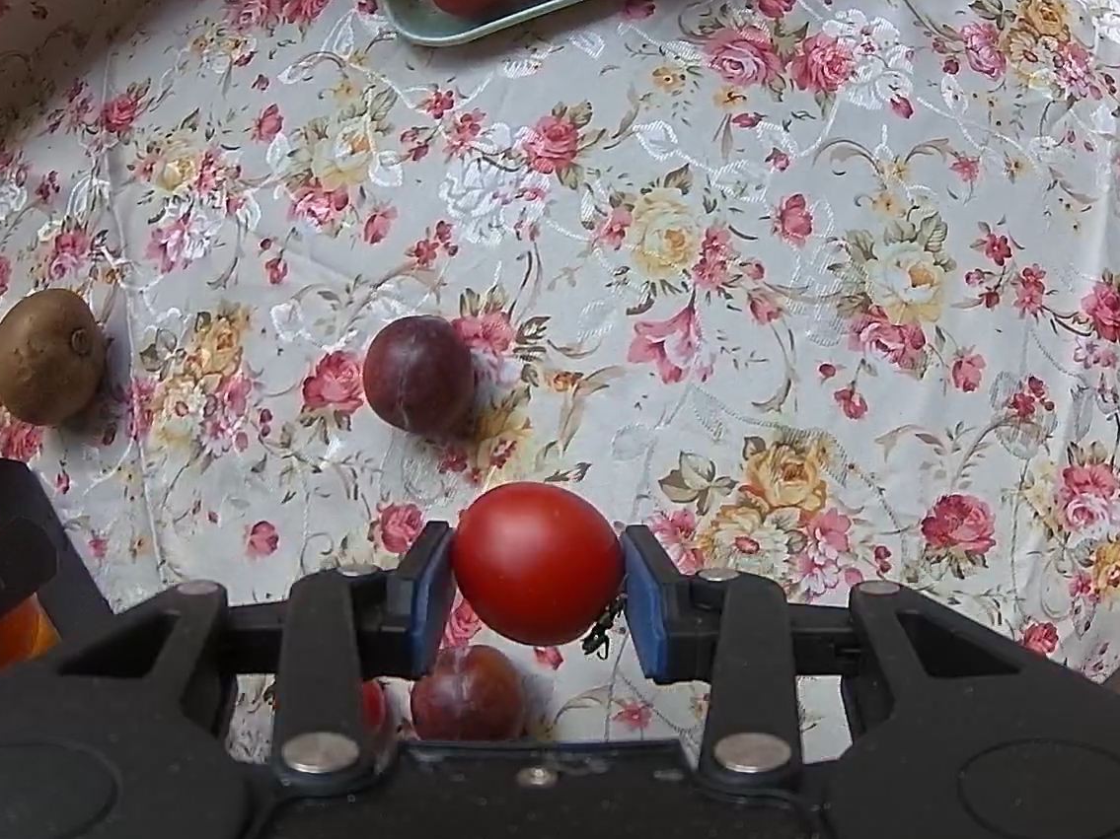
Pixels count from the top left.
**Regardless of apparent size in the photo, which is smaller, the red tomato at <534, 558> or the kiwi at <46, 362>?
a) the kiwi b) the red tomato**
b) the red tomato

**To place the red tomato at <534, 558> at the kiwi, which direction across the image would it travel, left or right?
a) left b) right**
a) left

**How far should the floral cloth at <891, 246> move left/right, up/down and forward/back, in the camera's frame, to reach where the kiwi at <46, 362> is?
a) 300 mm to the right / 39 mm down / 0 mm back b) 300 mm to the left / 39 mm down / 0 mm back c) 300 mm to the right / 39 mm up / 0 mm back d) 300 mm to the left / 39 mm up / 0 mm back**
b) 300 mm to the left / 39 mm down / 0 mm back

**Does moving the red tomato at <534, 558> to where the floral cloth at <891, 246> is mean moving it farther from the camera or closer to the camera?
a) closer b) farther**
b) farther

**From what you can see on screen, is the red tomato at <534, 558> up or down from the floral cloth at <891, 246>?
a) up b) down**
b) down

